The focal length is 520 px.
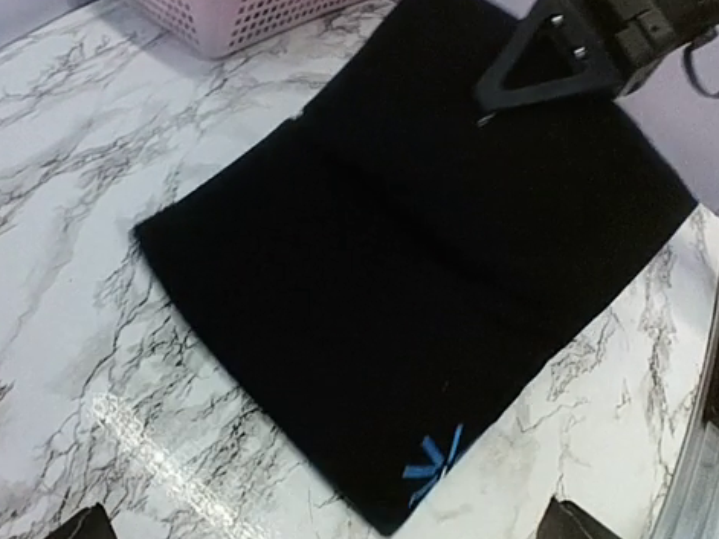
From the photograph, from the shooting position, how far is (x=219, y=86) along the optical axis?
16.51 inches

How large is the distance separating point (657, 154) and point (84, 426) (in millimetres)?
353

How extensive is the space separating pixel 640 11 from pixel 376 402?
0.250 meters

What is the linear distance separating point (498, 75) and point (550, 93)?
3.0 centimetres

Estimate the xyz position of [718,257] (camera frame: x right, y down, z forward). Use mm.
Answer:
(372, -13, 447)

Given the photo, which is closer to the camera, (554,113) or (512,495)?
(554,113)

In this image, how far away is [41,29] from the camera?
1.399 ft

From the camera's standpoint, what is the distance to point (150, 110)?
1.273ft

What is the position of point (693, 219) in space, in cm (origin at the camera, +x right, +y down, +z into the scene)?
(35.5, -5.3, 46.7)

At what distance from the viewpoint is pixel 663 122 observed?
1.637 feet

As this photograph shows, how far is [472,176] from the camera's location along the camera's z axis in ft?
0.931

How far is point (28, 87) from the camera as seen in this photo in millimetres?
378

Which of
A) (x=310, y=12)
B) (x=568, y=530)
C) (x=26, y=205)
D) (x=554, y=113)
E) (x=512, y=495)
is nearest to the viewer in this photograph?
(x=568, y=530)

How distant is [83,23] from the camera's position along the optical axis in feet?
1.447

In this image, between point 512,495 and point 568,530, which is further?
point 512,495

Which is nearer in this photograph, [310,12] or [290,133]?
[290,133]

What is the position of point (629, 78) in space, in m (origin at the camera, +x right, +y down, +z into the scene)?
(0.127, -0.088, 0.207)

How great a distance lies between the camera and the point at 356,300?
32.2 cm

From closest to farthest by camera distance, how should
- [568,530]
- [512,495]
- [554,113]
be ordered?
[568,530], [554,113], [512,495]

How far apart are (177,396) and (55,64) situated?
347 mm

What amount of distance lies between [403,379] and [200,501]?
0.136 meters

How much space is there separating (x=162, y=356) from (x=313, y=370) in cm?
9.0

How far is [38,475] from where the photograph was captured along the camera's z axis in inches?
9.02
